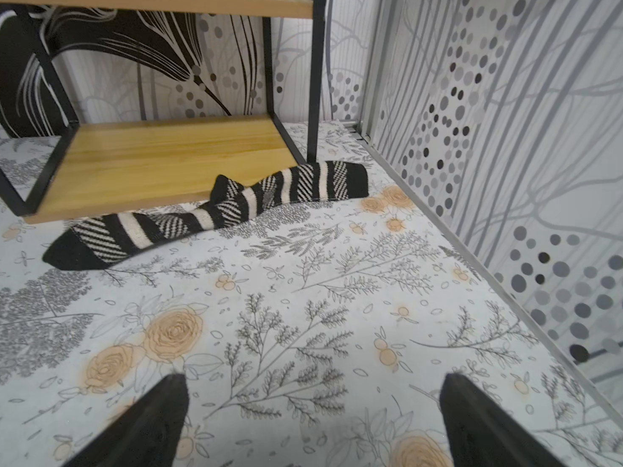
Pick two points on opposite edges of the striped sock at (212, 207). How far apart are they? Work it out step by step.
Real size ~ 31.9 cm
Endpoints: (43, 254), (365, 166)
Size in the image = sqrt((365 - 43)**2 + (254 - 166)**2) = 334 px
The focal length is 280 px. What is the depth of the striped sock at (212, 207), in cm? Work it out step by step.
Distance from the camera = focal length * real size / size in the image = 280 * 31.9 / 334 = 26.7 cm
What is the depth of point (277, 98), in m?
0.486
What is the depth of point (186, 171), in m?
0.342
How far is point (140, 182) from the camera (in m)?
0.318
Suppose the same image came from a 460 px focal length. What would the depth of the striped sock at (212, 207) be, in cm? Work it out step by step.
Distance from the camera = focal length * real size / size in the image = 460 * 31.9 / 334 = 43.9 cm
